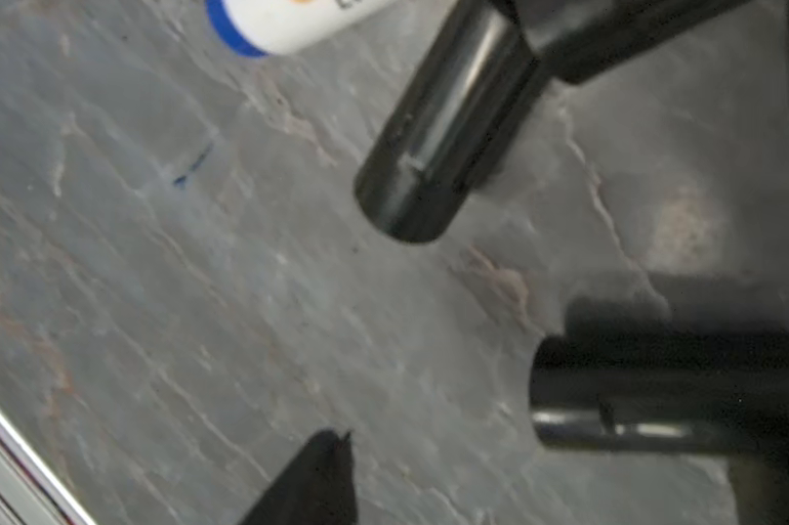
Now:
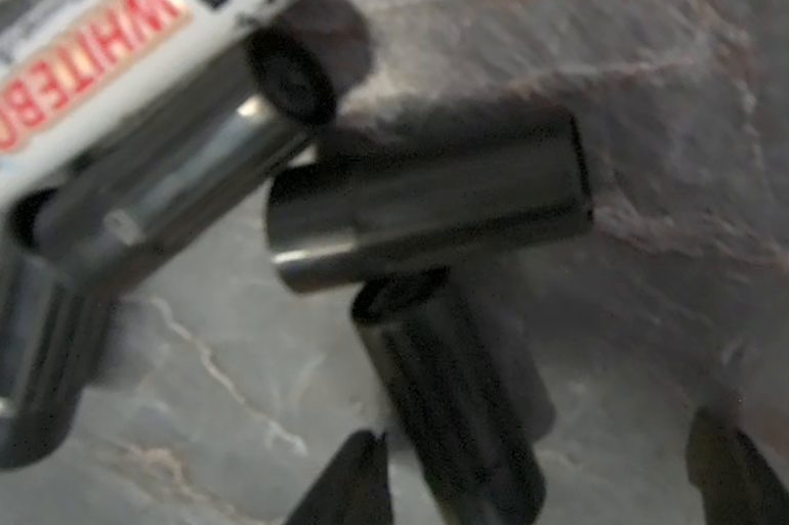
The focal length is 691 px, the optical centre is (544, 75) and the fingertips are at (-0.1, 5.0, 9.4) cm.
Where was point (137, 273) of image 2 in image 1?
[598, 62]
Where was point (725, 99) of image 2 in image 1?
out of view
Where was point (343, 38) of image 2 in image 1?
out of view
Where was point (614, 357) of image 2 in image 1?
out of view
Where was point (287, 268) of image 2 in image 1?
out of view
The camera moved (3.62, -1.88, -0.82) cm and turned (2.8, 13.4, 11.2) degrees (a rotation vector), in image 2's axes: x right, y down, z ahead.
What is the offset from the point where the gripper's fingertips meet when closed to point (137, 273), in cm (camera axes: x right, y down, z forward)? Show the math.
In image 1: (598, 62)
Lens distortion: small
Without the rotation = (598, 62) rotated by (-2.8, -13.4, -11.2) degrees = (436, 101)
Shift in x = 436 - 137 = 299 px
Pixels from centre = 436 - 544 = -108 px
Depth = (focal length * move right - pixels from centre * move ahead) / shift = (691 * 3.62 - (-108) * (-0.82)) / 299 = (2501.42 - 88.56) / 299 = 2412.86 / 299 = 8.1 cm
Right of the camera = (x - centre x) * depth / focal length = (137 - 544) * 8.1 / 691 = -4.8 cm
Down from the camera = (y - centre y) * depth / focal length = (273 - 75) * 8.1 / 691 = 2.3 cm
Offset = (right, down, depth) - fingertips = (-4.8, 2.3, 8.1) - (-0.1, 5.0, 9.4) = (-4.7, -2.7, -1.3) cm
Between the fingers? no
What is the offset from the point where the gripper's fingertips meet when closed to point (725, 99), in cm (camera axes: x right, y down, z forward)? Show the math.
In image 1: out of view, so can't triangulate
Estimated depth: about 7.8 cm
Right of the camera = (x - centre x) * depth / focal length = (725 - 544) * 7.8 / 691 = 2.0 cm
Down from the camera = (y - centre y) * depth / focal length = (99 - 75) * 7.8 / 691 = 0.3 cm
Offset = (right, down, depth) - fingertips = (2.0, 0.3, 7.8) - (-0.1, 5.0, 9.4) = (2.1, -4.7, -1.6) cm
Between the fingers? no
